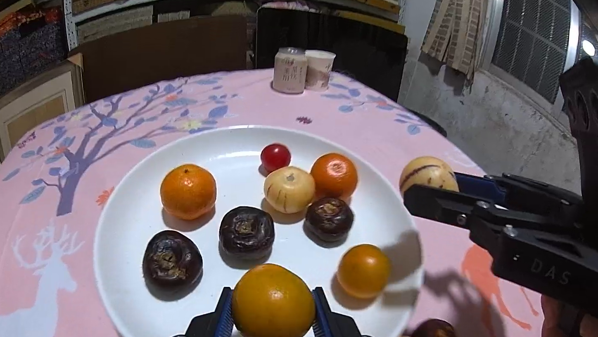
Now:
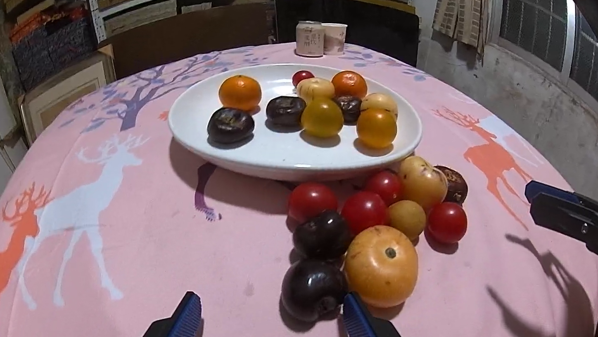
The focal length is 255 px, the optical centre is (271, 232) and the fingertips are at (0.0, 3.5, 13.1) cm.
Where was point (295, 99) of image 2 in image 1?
[258, 216]
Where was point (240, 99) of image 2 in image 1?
[186, 209]
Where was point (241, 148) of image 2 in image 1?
[185, 300]
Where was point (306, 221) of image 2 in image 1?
out of view
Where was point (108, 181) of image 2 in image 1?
[45, 311]
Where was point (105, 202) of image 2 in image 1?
out of view
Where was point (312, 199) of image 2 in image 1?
out of view
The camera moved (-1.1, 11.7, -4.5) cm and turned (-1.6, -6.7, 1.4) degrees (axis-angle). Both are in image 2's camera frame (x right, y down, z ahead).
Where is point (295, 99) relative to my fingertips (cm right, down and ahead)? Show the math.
Same point in image 1: (258, 216)
Lens distortion: too large to triangulate
Depth ≈ 23.0 cm
Right of the camera ≈ 2.4 cm
Down from the camera ≈ -13.3 cm
From the fingertips = (right, down, depth) - fingertips = (2.4, -13.3, 23.0) - (0.0, 3.5, 13.1) = (2.4, -16.8, 9.9) cm
Between the fingers? no
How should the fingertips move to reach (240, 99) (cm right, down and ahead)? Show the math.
Same point in image 1: (186, 209)
Lens distortion: too large to triangulate
Depth ≈ 24.0 cm
Right of the camera ≈ -3.2 cm
Down from the camera ≈ -13.9 cm
From the fingertips = (right, down, depth) - fingertips = (-3.2, -13.9, 24.0) - (0.0, 3.5, 13.1) = (-3.2, -17.4, 10.9) cm
Between the fingers? no
